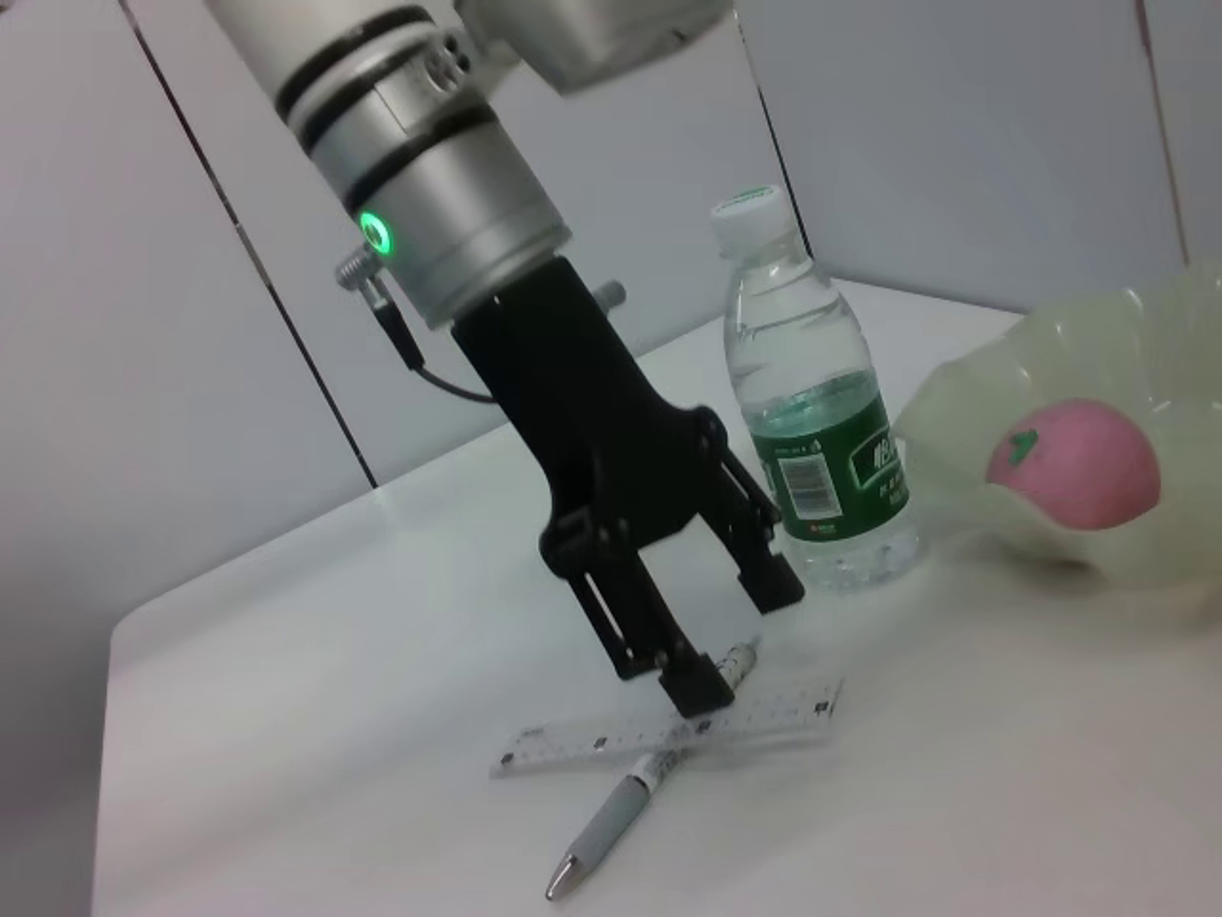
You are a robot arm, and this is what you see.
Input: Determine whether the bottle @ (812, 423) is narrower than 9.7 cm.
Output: yes
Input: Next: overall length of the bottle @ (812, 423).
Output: It's about 17.7 cm long.
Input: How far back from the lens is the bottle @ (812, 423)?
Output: 48.3 cm or so.
